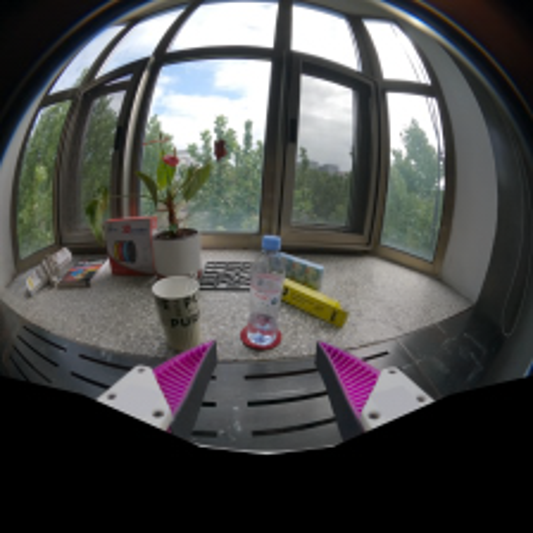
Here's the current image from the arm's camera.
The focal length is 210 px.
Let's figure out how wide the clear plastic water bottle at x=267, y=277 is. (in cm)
About 5.5 centimeters

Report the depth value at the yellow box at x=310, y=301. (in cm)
About 52.7 centimeters

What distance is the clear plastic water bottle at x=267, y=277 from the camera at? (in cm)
About 35.3 centimeters

